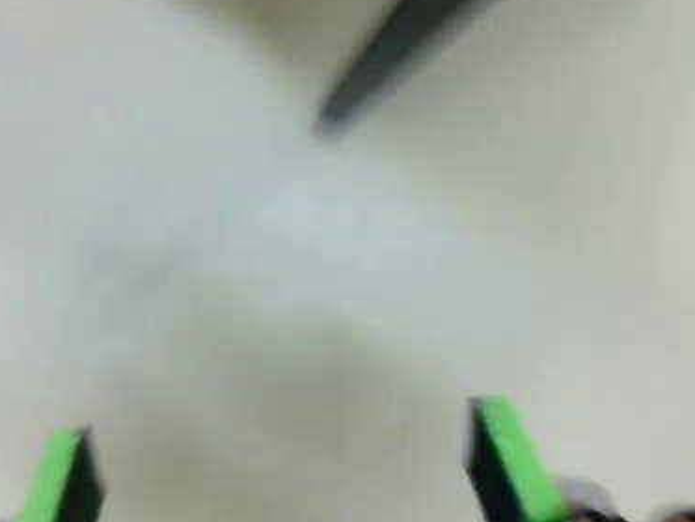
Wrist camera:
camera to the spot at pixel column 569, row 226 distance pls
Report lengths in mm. 281 mm from the camera.
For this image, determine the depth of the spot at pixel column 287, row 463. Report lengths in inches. 10.0 in, roughly.
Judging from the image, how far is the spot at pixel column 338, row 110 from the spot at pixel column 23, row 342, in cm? It's about 15.1 cm.
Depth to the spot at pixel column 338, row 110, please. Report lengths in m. 0.256 m, roughly.
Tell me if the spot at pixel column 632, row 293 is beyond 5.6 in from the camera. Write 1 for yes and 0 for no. 1
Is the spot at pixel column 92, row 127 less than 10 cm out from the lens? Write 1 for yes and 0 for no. 0
